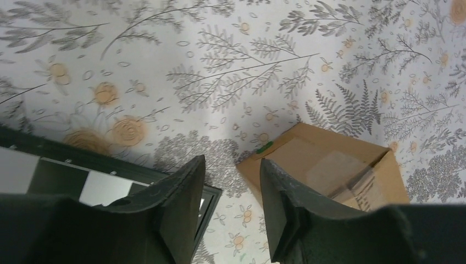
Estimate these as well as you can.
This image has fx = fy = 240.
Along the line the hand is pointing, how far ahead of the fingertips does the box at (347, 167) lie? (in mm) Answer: 16 millimeters.
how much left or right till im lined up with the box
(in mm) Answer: For the box: 89 millimeters to the right.
